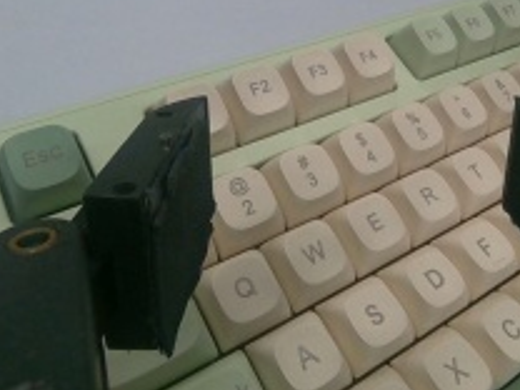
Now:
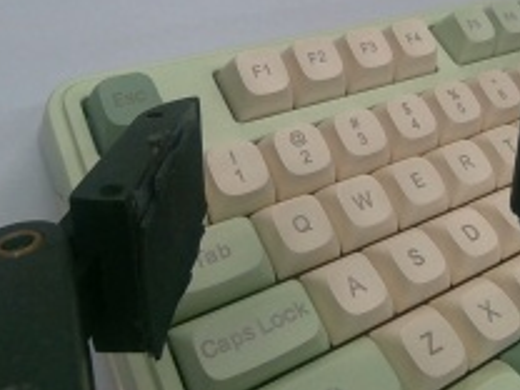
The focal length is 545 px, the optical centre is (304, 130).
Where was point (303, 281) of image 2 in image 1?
[249, 352]
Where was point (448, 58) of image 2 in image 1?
[408, 73]
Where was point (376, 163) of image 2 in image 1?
[328, 206]
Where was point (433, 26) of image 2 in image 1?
[391, 37]
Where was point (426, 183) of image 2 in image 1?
[384, 225]
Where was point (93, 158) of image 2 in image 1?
[5, 227]
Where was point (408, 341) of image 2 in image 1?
out of view
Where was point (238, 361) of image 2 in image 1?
out of view
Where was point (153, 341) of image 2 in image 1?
on the gripper
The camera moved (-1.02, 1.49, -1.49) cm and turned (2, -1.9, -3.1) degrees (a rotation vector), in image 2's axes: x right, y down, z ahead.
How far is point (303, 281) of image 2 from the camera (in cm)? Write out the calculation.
Same point in image 1: (249, 352)
Lens distortion: small
Without the rotation = (249, 352) rotated by (-2, 1.9, 3.1) degrees = (254, 371)
Disparity in y = 371 - 281 = 90 px
Pixels from centre = 371 - 130 = 241 px
Depth = (focal length * move down - pixels from centre * move ahead) / disparity = (545 * 1.49 - 241 * (-1.49)) / 90 = (812.05 - (-359.09)) / 90 = 1171.14 / 90 = 13.0 cm
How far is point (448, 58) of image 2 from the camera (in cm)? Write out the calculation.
Same point in image 1: (408, 73)
Lens distortion: small
Without the rotation = (408, 73) rotated by (-2, 1.9, 3.1) degrees = (429, 98)
Disparity in y = 98 - 58 = 40 px
Pixels from centre = 98 - 130 = -32 px
Depth = (focal length * move down - pixels from centre * move ahead) / disparity = (545 * 1.49 - (-32) * (-1.49)) / 40 = (812.05 - 47.68) / 40 = 764.37 / 40 = 19.1 cm
